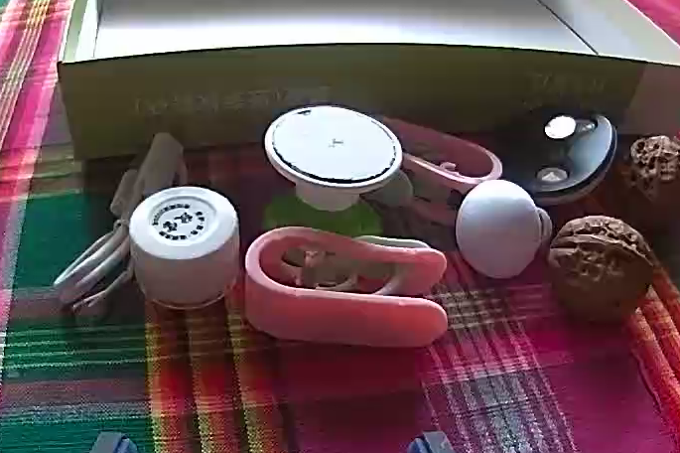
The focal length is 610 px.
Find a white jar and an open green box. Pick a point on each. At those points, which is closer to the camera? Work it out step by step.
White jar: at (186, 247), depth ≈ 14.1 cm
Open green box: at (372, 93), depth ≈ 18.4 cm
Depths: 14.1 < 18.4
Closer to the camera: white jar
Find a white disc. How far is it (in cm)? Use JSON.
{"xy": [333, 148], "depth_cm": 14.5}
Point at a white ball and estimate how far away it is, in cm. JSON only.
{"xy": [501, 227], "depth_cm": 14.8}
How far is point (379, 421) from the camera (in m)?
0.133
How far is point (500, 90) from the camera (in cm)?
18.7
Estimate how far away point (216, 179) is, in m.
0.183
